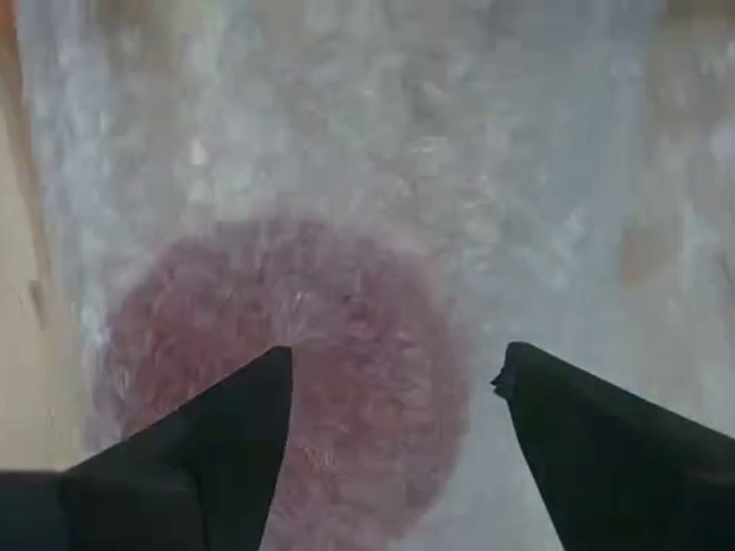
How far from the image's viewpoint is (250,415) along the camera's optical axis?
75 mm

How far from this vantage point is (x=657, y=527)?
0.206ft

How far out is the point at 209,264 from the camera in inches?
5.35

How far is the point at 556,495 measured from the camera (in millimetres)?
87

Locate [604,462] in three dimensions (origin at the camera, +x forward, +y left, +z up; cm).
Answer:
(7.3, -3.4, -2.7)

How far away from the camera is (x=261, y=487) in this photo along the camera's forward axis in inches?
3.20

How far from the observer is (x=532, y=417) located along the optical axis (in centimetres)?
9.4

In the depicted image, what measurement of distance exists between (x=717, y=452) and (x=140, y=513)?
67mm

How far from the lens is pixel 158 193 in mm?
137

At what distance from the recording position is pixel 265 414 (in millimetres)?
83

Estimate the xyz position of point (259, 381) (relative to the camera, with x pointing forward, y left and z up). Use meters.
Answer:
(0.083, 0.018, -0.018)

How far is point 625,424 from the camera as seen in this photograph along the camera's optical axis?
0.070 metres

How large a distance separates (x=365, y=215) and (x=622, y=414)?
0.279 feet

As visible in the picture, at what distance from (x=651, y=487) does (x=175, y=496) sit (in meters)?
0.058

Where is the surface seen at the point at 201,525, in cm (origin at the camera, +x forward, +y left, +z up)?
(5.7, 2.0, -3.0)
